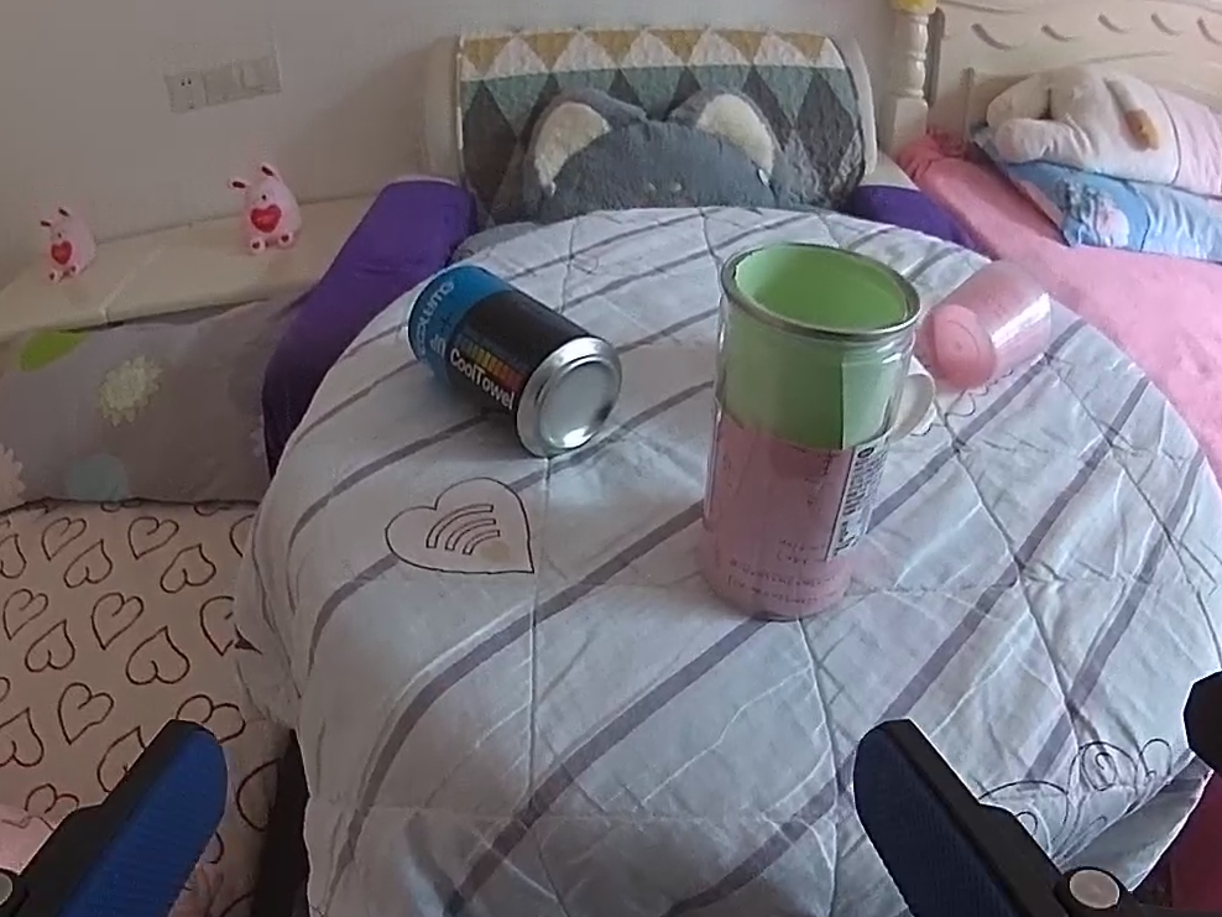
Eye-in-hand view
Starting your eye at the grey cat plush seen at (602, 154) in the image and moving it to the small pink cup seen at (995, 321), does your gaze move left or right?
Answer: right
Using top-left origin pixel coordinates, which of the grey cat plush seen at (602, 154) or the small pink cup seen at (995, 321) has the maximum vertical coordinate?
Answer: the small pink cup
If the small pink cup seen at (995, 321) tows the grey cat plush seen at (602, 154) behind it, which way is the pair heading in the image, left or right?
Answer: right
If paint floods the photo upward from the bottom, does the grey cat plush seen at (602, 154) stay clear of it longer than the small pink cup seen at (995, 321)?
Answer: yes
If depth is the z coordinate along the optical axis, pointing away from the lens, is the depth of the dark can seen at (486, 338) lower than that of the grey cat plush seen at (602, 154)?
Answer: yes
